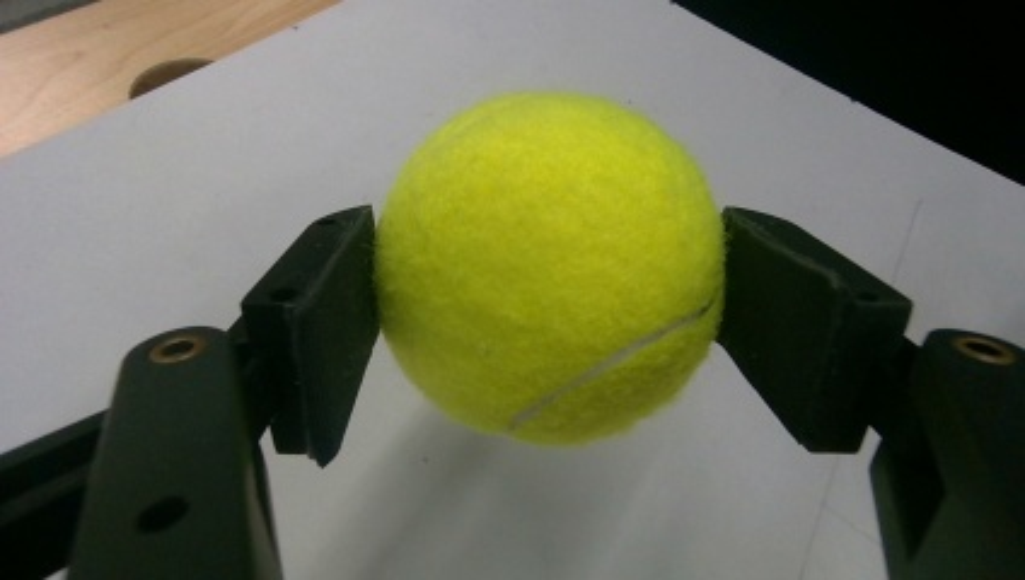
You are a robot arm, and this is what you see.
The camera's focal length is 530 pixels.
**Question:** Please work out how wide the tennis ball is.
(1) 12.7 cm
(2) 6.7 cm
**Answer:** 2

